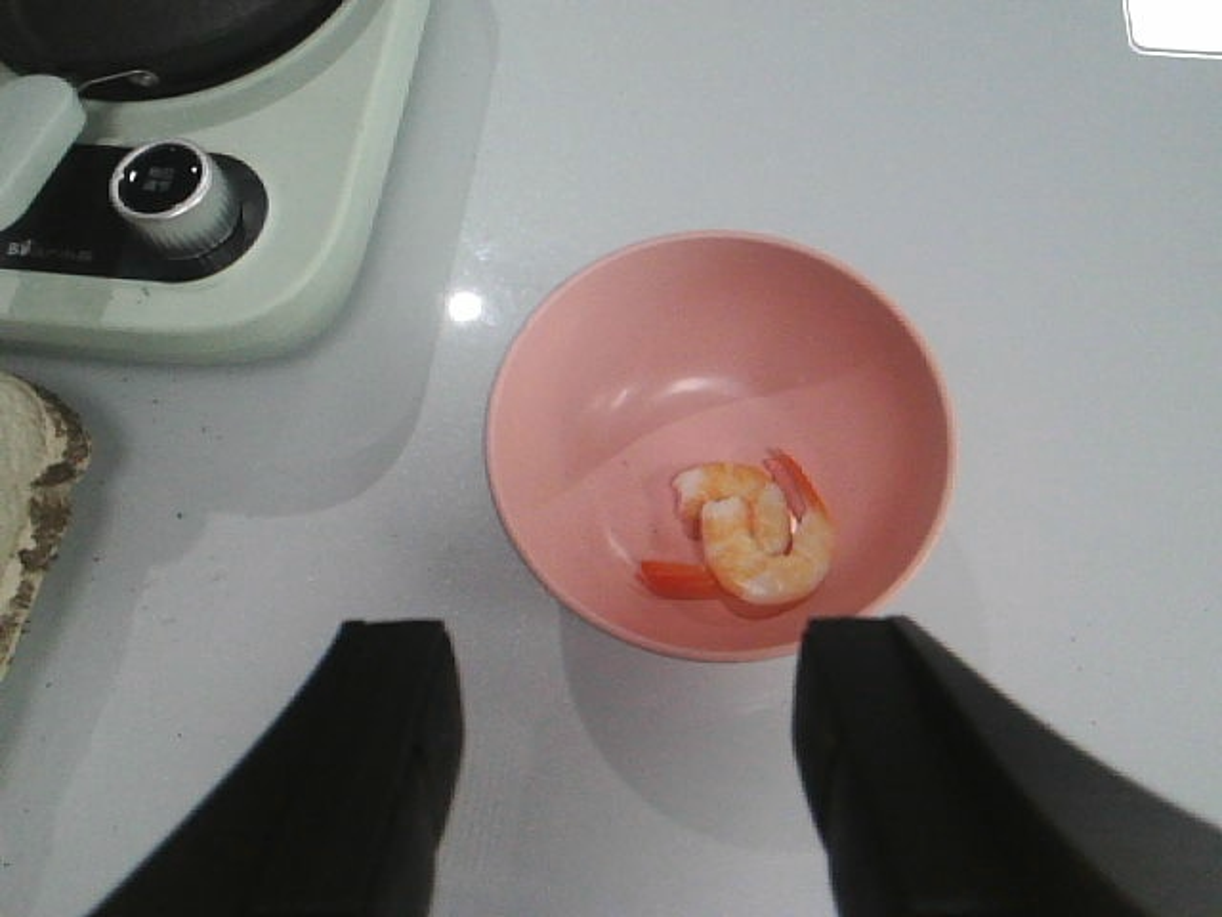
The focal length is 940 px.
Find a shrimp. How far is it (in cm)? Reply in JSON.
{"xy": [760, 574], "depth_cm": 29.0}
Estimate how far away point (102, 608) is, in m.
0.321
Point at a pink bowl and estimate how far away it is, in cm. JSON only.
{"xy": [694, 348], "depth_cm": 32.0}
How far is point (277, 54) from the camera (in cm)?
33.5
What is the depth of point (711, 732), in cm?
29.6
